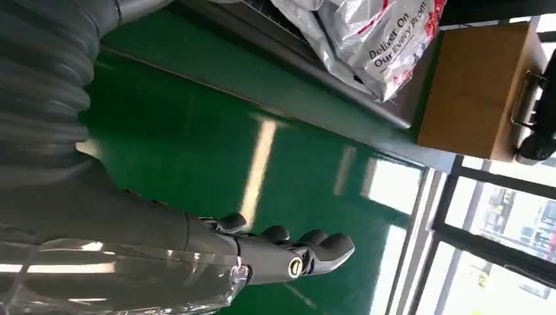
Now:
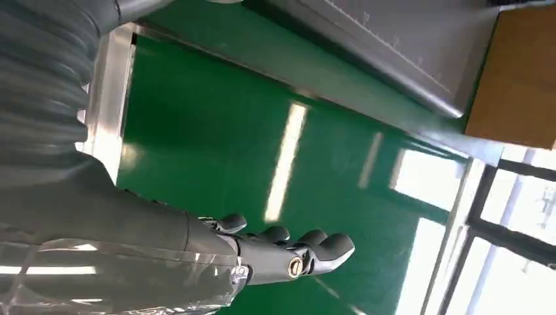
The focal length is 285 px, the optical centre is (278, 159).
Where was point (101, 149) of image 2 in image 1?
hidden
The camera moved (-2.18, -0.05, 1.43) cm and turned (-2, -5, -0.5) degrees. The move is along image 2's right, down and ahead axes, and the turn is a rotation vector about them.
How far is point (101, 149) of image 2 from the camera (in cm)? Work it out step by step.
Match in image 1: hidden, so can't triangulate
Depth by eye: about 22.8 cm
